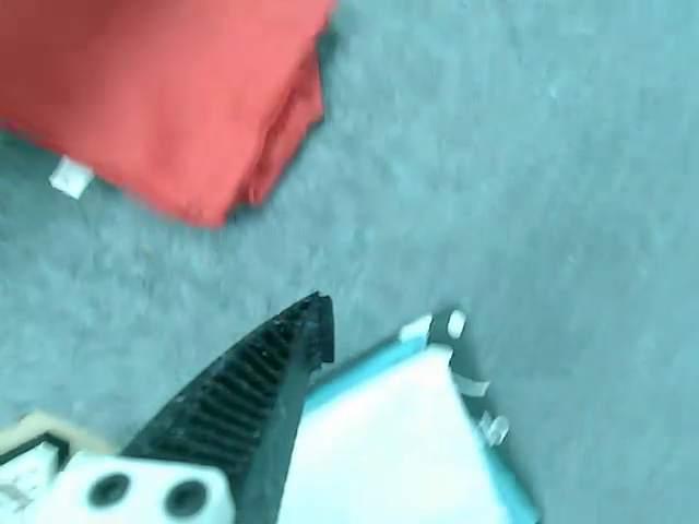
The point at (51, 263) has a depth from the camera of 26.9 cm.
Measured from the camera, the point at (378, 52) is 29.4 cm away.
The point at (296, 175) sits 29.2 cm from the camera.
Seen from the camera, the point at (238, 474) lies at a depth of 7.9 cm.
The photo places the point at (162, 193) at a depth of 26.1 cm.
